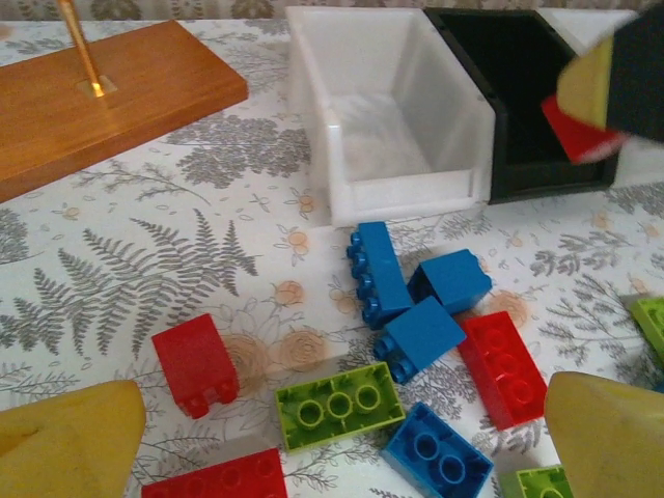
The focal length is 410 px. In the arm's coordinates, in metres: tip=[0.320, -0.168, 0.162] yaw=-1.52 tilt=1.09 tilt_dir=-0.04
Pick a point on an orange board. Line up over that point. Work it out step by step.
Orange board: at (93, 102)
Where the gripper would land: (299, 479)
Gap right in the picture ≈ -0.175 m
Gap up in the picture ≈ 0.255 m
Picture right, in the arm's axes = (cos(yaw), sin(yaw)) = (cos(-1.52), sin(-1.52)) = (0.051, -0.999)
Picture up, in the arm's axes = (-sin(yaw), cos(yaw)) = (0.999, 0.051)
Move = gap right · picture right + gap up · picture up = -0.175 · (0.051, -0.999) + 0.255 · (0.999, 0.051) = (0.246, 0.188) m
Goal = tip + move = (0.320, -0.168) + (0.246, 0.188) = (0.566, 0.020) m
Distance to move = √(0.246² + 0.188²) = 0.310 m
Lined up before moving (within 0.02 m)? 0.310 ≥ 0.02, so no
